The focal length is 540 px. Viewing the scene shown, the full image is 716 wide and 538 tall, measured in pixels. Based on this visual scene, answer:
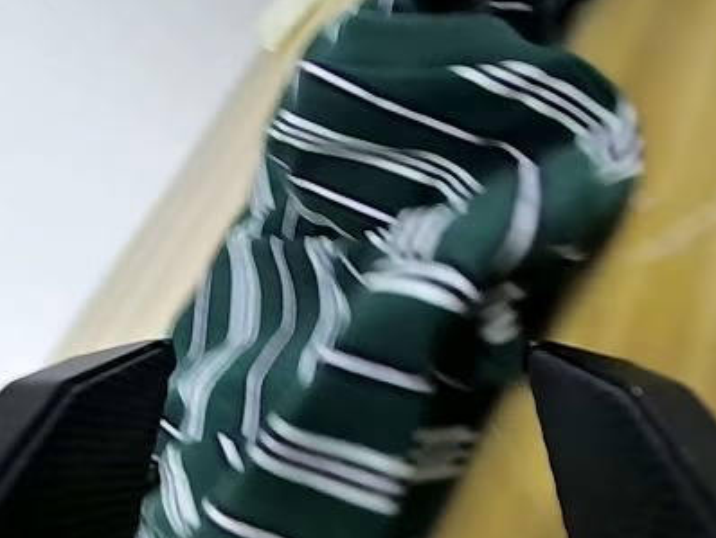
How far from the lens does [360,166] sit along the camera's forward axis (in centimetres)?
19.0

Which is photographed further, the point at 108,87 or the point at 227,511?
the point at 108,87

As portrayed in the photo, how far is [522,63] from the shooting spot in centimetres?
16.1

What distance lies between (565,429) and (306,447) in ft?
0.230

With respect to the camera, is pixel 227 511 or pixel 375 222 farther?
pixel 375 222

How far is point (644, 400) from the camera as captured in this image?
0.221 feet

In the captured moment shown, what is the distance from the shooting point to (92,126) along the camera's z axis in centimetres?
64.8

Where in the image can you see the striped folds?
(421,294)

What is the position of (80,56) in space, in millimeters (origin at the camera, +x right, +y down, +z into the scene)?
(-328, -250, 640)

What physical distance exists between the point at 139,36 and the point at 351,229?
24.32 inches

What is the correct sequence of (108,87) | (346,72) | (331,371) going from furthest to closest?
(108,87)
(346,72)
(331,371)

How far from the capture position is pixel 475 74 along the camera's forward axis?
0.164 metres

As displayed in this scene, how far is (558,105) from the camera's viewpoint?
0.523 ft

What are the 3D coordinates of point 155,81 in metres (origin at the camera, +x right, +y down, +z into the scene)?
(-0.258, -0.238, 0.693)

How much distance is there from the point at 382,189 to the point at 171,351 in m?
0.110

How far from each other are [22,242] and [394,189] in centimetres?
56.5

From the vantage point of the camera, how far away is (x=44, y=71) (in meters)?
0.616

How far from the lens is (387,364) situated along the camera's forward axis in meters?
0.132
